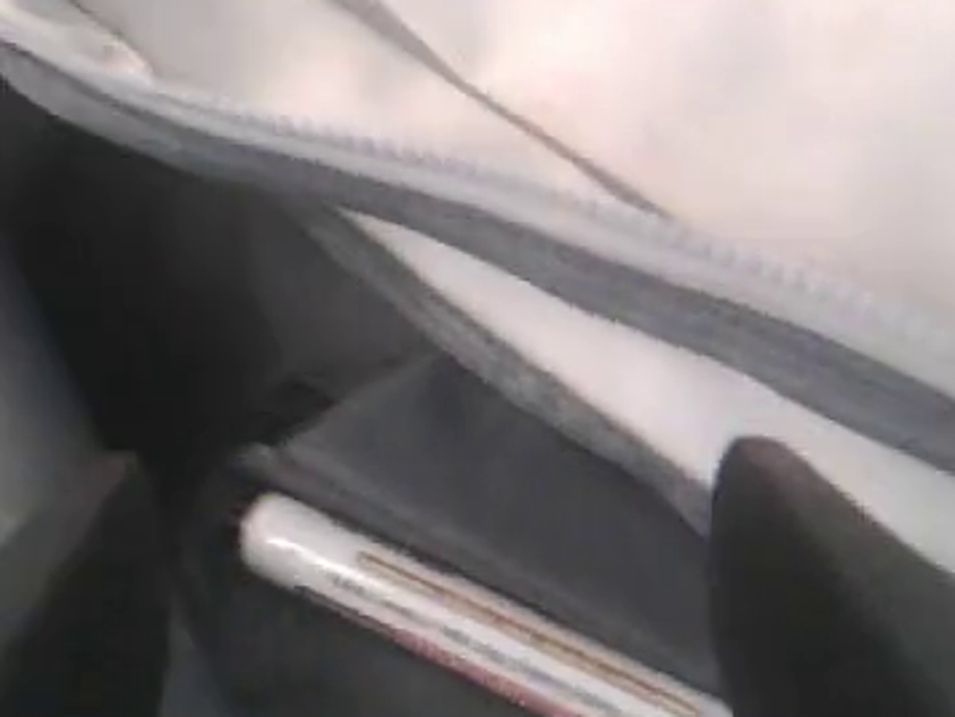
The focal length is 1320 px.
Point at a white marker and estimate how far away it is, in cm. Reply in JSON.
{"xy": [482, 635], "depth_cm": 19.9}
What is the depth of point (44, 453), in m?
0.236
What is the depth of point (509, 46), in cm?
24.7
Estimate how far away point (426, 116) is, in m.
0.246
